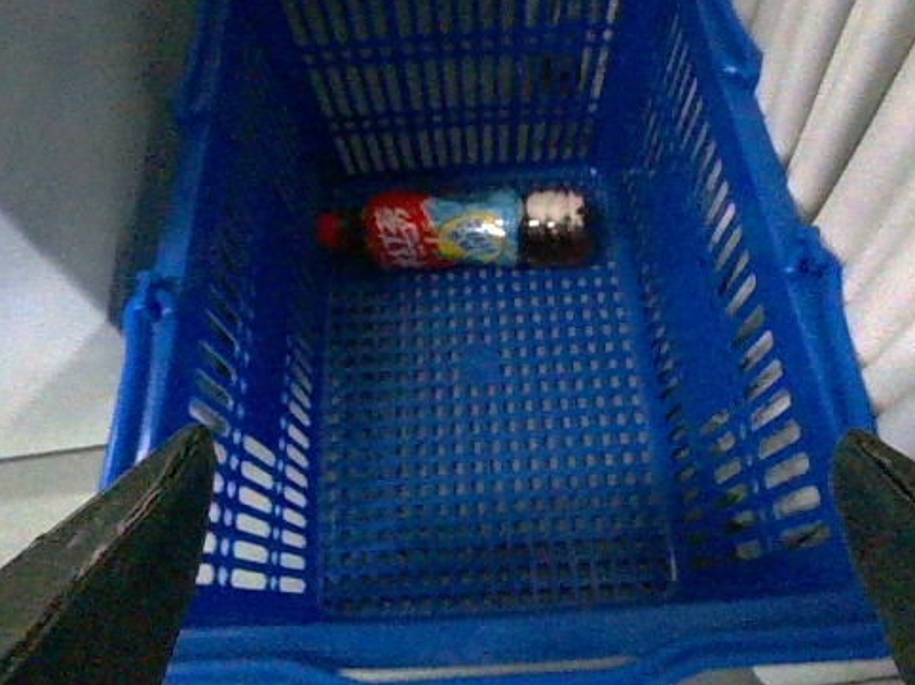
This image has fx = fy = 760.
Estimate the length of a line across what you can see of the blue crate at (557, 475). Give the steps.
Real span: about 32.7 cm
Edge pixels: (126, 325), (837, 283)
Span in pixels = sqrt((837 - 126)^2 + (325 - 283)^2) = 712 px
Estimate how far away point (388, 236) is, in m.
0.619
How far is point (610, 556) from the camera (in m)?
0.530
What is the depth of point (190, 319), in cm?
37.8
